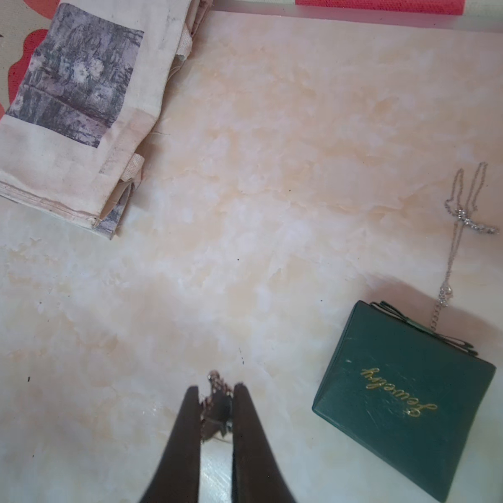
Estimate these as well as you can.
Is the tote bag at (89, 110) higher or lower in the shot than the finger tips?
higher
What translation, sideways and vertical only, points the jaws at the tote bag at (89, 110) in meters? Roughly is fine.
left by 0.17 m; up by 0.07 m
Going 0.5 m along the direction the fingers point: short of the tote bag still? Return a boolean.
false
